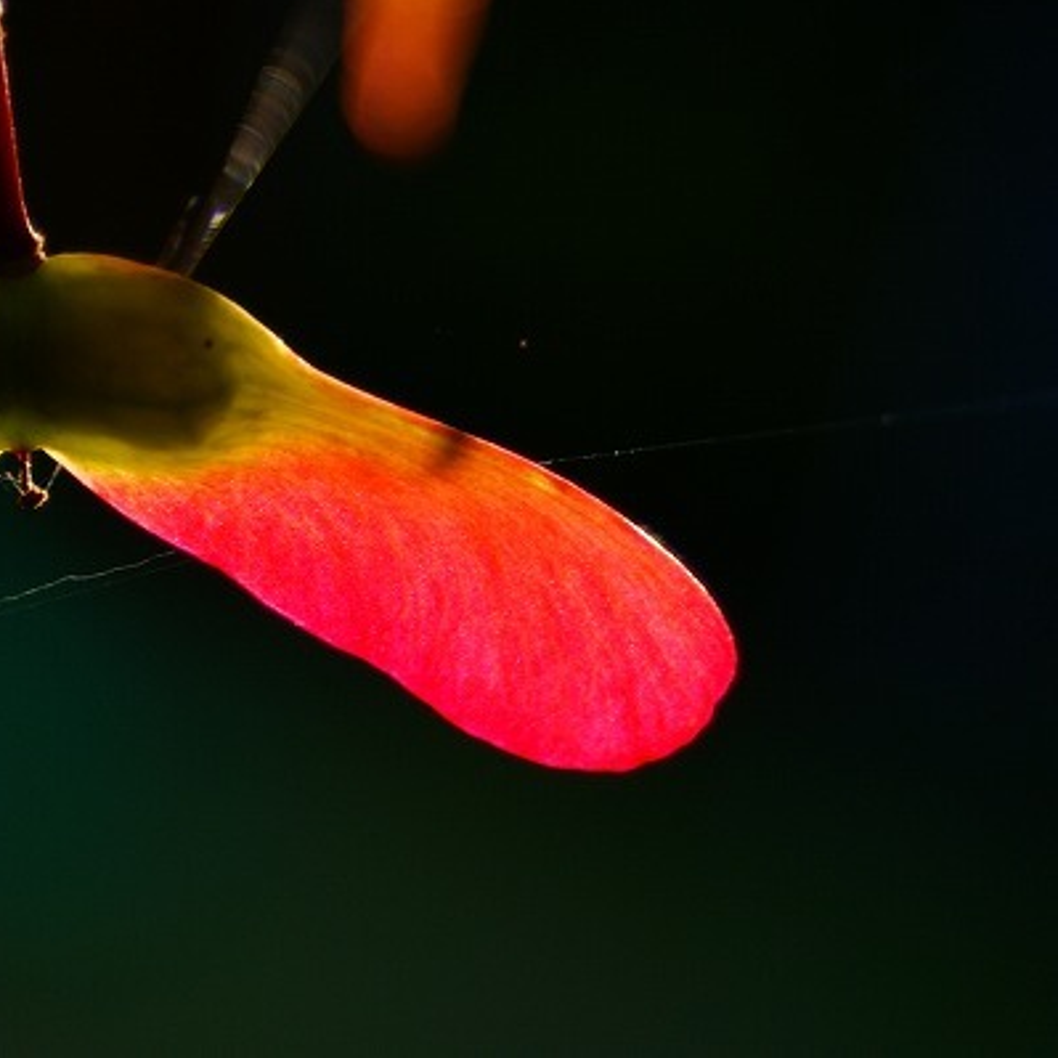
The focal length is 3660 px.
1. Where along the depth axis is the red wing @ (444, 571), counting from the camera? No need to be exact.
10 cm.
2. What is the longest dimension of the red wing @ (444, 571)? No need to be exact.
2 cm.
